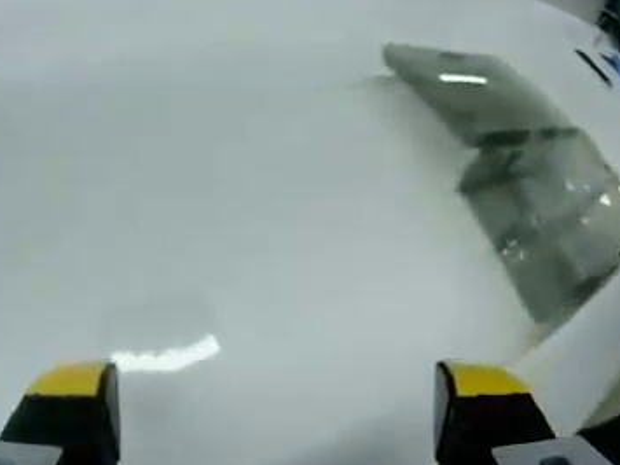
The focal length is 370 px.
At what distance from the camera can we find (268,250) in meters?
0.188

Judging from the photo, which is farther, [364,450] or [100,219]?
[100,219]

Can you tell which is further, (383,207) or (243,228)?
(383,207)

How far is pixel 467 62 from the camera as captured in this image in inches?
12.38

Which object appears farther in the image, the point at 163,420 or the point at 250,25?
the point at 250,25

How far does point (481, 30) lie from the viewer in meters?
0.452

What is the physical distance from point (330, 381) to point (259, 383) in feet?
0.107

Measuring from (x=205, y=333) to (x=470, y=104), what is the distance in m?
0.264

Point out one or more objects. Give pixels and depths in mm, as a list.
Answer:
- box (556,217): 260 mm

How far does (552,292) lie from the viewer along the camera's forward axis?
21.9cm

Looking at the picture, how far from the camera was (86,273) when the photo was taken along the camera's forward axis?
15.7cm

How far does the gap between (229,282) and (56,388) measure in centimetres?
10.5

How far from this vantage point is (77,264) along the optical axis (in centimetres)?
15.7

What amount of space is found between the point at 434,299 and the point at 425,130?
0.141 m

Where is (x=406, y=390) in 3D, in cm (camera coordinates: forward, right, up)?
(16.6, 4.8, -7.7)

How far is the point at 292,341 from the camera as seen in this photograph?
0.167 meters

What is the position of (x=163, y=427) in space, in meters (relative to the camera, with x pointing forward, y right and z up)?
(0.132, -0.059, -0.083)

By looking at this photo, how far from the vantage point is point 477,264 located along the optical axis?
21.6 cm
